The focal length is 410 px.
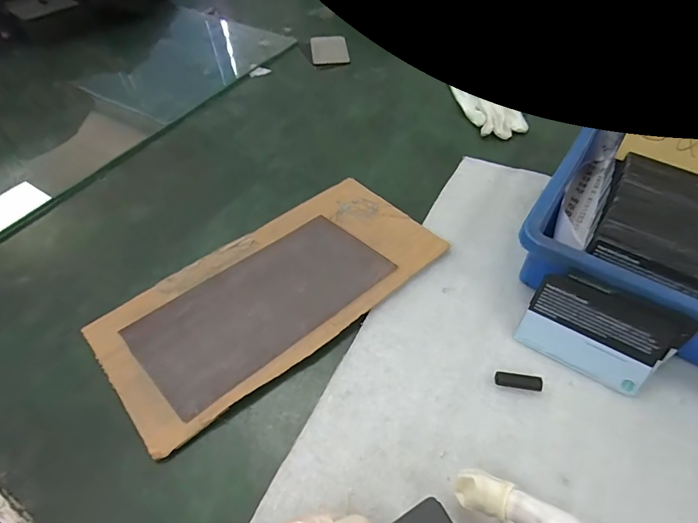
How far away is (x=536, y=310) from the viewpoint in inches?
12.02

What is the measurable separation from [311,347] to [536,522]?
17.5 centimetres

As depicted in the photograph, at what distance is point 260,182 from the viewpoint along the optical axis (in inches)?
17.36

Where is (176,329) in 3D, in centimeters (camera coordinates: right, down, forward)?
(-13.4, 5.3, 31.9)

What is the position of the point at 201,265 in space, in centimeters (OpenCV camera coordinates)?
(-13.0, 0.3, 36.1)

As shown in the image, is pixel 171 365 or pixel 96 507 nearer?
pixel 96 507

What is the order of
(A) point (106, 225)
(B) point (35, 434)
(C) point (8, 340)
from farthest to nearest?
(A) point (106, 225)
(C) point (8, 340)
(B) point (35, 434)

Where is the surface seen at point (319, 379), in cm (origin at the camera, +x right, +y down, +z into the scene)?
(-2.2, 8.6, 29.7)

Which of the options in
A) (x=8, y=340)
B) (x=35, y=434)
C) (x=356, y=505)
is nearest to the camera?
(x=356, y=505)

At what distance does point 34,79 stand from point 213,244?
54.0cm

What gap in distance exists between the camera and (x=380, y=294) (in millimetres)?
341

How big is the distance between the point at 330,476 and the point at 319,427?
0.103ft

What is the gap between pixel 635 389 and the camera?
28.2cm

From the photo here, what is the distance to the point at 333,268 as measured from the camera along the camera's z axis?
35.5 centimetres

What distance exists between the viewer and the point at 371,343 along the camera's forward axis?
316 mm

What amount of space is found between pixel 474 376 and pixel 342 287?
12.3cm

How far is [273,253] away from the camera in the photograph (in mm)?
367

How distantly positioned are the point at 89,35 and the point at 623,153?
0.801 metres

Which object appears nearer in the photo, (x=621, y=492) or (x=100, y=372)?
(x=621, y=492)

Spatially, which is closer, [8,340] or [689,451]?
[689,451]

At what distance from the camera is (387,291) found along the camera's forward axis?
13.47 inches

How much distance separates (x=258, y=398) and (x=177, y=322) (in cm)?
9.4

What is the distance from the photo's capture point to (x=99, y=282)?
349 millimetres
